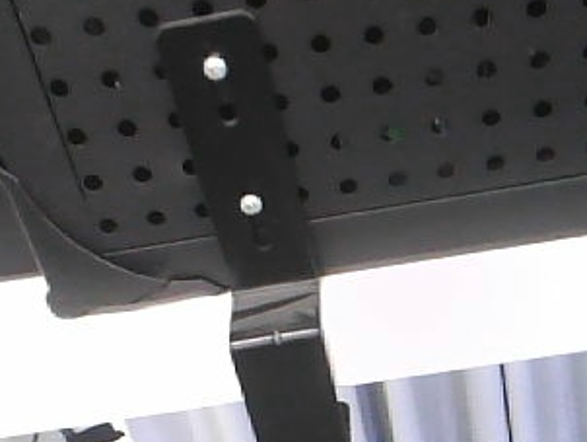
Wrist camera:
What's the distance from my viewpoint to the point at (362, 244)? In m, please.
0.33 meters.

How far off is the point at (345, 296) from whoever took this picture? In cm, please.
Somewhere near 33 centimeters.

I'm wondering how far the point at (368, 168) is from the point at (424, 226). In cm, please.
My estimate is 3 centimeters.

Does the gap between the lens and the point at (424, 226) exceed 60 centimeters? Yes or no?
no

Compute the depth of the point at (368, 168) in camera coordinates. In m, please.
Somewhere near 0.31 meters.

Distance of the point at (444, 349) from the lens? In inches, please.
About 12 inches.

